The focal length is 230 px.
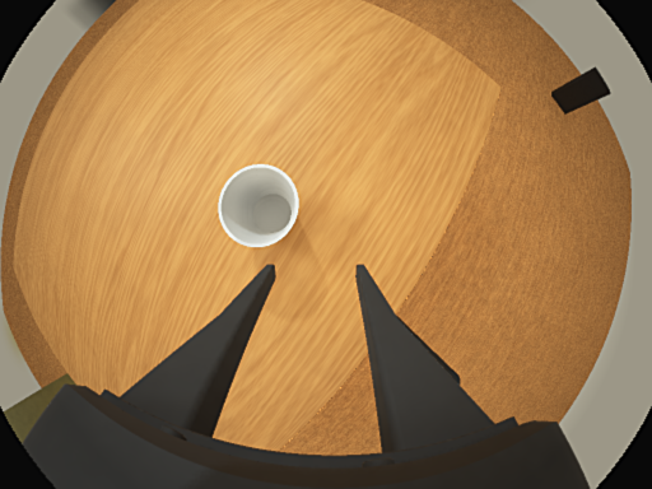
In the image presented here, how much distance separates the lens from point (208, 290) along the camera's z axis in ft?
0.945

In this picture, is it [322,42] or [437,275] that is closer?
[322,42]

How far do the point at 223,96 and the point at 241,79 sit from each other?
0.132 feet

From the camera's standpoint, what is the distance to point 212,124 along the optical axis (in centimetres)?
28.0

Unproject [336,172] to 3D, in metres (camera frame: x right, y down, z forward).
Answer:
(0.014, -0.096, 0.291)

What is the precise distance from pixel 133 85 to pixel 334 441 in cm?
178.8

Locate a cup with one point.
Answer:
(257, 205)

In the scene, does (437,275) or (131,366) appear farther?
(437,275)

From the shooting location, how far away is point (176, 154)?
279mm

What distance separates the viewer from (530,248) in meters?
1.046

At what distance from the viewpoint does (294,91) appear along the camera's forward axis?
284mm

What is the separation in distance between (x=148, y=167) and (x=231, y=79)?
0.198 metres

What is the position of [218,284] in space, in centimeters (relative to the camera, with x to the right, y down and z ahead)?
(-15.0, 5.6, 28.9)

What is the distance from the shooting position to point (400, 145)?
293 millimetres

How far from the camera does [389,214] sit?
0.970 ft

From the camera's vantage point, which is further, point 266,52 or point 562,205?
point 562,205

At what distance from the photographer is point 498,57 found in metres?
0.999

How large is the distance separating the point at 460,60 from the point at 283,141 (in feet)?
1.329
